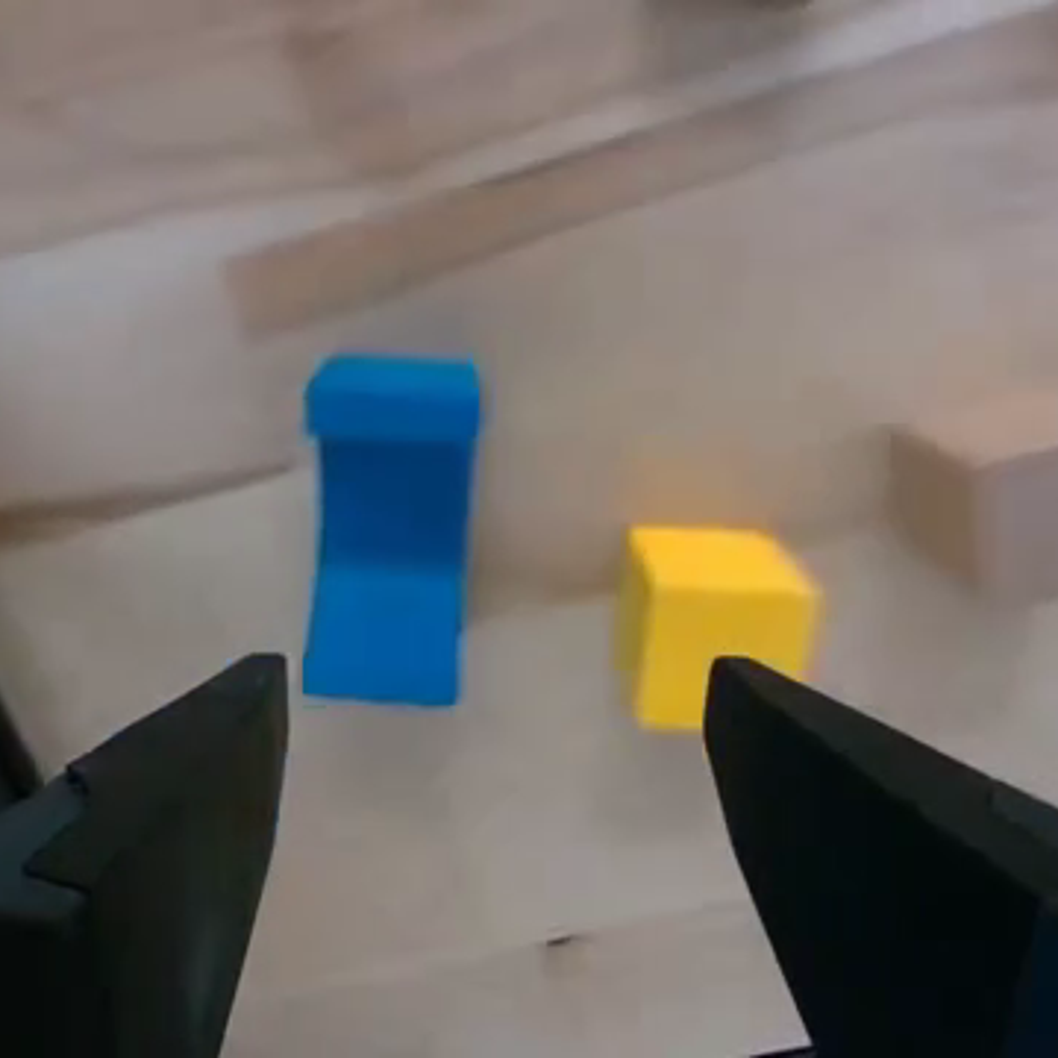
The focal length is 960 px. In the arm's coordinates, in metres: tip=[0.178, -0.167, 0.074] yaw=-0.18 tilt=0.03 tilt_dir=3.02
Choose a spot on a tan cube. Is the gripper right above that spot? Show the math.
Tan cube: at (1021, 504)
Where the gripper would land: (489, 477)
Gap right in the image ≈ 0.095 m
Gap up in the image ≈ 0.003 m
Image right, in the arm's axes = (cos(yaw), sin(yaw)) = (cos(-0.18), sin(-0.18)) = (0.984, -0.179)
Image up, in the arm's axes = (-sin(yaw), cos(yaw)) = (0.179, 0.984)
Move = gap right × image right + gap up × image up = 0.095 × (0.984, -0.179) + 0.003 × (0.179, 0.984) = (0.094, -0.014) m
Goal = tip + move = (0.178, -0.167) + (0.094, -0.014) = (0.272, -0.181) m
Distance to move = √(0.094² + (-0.014)²) = 0.095 m
Lined up (within 0.02 m)? 0.095 ≥ 0.02, so no
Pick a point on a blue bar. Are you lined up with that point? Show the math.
Blue bar: at (383, 530)
Where the gripper would land: (489, 477)
Gap right in the image ≈ -0.020 m
Gap up in the image ≈ -0.005 m
Image right, in the arm's axes = (cos(yaw), sin(yaw)) = (cos(-0.18), sin(-0.18)) = (0.984, -0.179)
Image up, in the arm's axes = (-sin(yaw), cos(yaw)) = (0.179, 0.984)
Move = gap right × image right + gap up × image up = -0.020 × (0.984, -0.179) + (-0.005) × (0.179, 0.984) = (-0.021, -0.001) m
Goal = tip + move = (0.178, -0.167) + (-0.021, -0.001) = (0.157, -0.168) m
Distance to move = √((-0.021)² + (-0.001)²) = 0.021 m
Lined up (within 0.02 m)? 0.021 ≥ 0.02, so no
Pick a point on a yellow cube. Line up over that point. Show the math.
Yellow cube: at (715, 615)
Where the gripper would land: (489, 477)
Gap right in the image ≈ 0.039 m
Gap up in the image ≈ -0.015 m
Image right, in the arm's axes = (cos(yaw), sin(yaw)) = (cos(-0.18), sin(-0.18)) = (0.984, -0.179)
Image up, in the arm's axes = (-sin(yaw), cos(yaw)) = (0.179, 0.984)
Move = gap right × image right + gap up × image up = 0.039 × (0.984, -0.179) + (-0.015) × (0.179, 0.984) = (0.036, -0.022) m
Goal = tip + move = (0.178, -0.167) + (0.036, -0.022) = (0.214, -0.189) m
Distance to move = √(0.036² + (-0.022)²) = 0.042 m
Already lined up (within 0.02 m)? 0.042 ≥ 0.02, so no
